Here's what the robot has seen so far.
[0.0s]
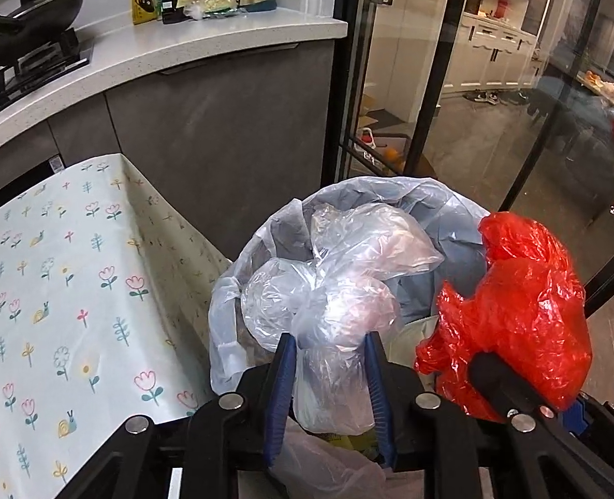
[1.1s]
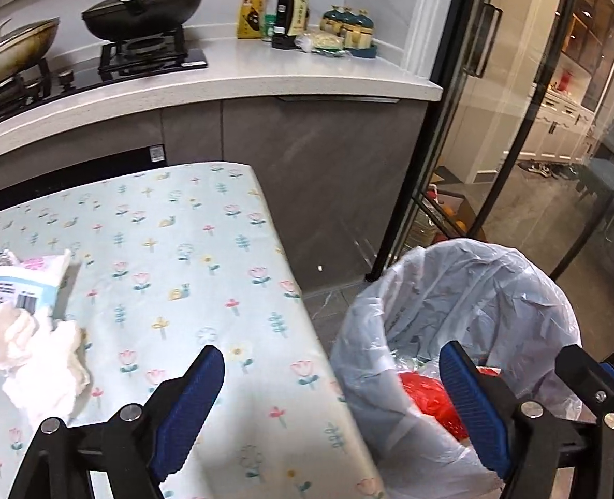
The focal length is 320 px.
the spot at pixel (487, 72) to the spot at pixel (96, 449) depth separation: 56cm
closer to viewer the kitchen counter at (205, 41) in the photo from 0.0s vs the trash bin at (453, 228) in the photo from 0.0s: the trash bin
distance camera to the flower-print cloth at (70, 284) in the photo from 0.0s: 21cm
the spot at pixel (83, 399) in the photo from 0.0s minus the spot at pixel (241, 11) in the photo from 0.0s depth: -49cm
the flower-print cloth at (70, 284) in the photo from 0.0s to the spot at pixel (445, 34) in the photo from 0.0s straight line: 68cm
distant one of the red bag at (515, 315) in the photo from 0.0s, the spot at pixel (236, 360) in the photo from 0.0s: the spot at pixel (236, 360) in the photo from 0.0s
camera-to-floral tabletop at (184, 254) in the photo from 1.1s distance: 29cm
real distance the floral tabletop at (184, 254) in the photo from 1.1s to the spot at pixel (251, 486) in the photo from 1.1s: 21cm
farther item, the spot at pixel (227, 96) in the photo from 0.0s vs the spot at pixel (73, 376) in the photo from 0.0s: the spot at pixel (227, 96) in the photo from 0.0s
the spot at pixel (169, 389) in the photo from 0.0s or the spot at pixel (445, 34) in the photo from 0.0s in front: the spot at pixel (169, 389) in the photo from 0.0s
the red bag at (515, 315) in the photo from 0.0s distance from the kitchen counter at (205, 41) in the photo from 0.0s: 61cm
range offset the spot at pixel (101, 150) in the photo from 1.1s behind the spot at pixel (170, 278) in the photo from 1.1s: 24cm
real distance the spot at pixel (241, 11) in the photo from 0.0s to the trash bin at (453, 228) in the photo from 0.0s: 76cm
